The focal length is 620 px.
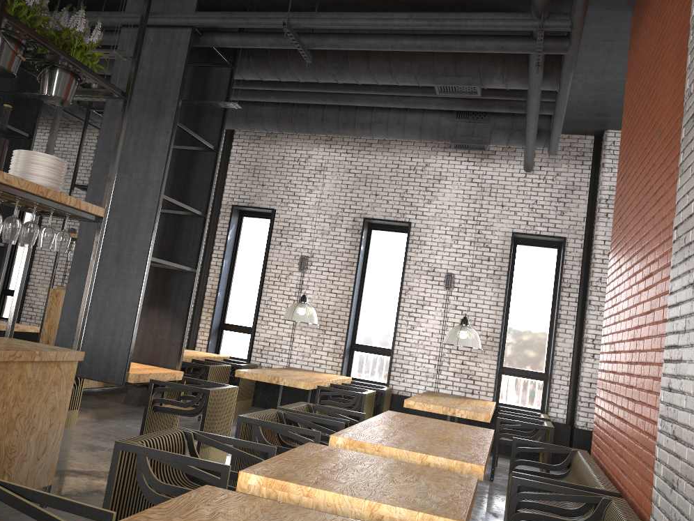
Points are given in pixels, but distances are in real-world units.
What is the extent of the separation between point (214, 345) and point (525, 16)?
7.64 m

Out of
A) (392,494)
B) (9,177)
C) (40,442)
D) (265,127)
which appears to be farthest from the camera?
(265,127)

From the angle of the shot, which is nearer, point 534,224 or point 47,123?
point 534,224

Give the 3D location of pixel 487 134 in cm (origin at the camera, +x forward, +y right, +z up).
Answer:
(839, 191, 171)

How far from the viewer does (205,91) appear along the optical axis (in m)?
7.21

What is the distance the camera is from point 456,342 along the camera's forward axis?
7.98m

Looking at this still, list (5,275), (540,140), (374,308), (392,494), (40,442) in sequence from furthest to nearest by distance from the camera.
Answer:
(5,275)
(374,308)
(540,140)
(40,442)
(392,494)

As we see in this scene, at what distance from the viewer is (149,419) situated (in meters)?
5.93

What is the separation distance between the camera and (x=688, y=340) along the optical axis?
9.01ft

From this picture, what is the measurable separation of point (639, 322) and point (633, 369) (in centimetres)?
31

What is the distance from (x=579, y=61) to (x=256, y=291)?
6386 mm

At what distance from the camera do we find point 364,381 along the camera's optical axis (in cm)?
1014

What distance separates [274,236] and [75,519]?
702cm

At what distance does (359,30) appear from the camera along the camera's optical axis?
692cm

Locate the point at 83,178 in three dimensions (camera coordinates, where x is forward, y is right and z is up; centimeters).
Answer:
(1189, -507, 158)

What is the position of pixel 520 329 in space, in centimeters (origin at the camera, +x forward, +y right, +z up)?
(970, 272, -108)

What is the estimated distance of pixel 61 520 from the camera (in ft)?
6.94

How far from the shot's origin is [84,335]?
5978 mm

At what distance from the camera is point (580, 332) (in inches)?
360

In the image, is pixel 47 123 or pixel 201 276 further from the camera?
pixel 47 123

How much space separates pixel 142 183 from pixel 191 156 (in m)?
1.16

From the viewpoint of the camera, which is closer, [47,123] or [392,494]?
[392,494]

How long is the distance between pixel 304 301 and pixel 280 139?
352 centimetres
